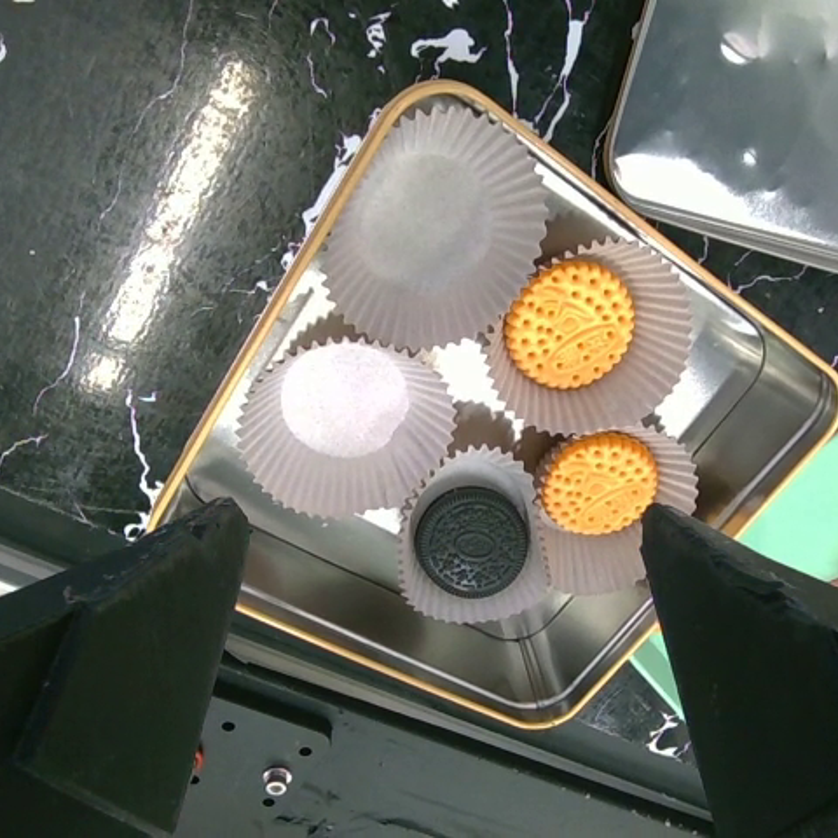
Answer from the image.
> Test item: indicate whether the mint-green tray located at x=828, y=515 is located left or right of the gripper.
Right
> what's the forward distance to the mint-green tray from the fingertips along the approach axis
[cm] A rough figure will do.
9 centimeters
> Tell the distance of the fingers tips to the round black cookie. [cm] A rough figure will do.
13 centimeters
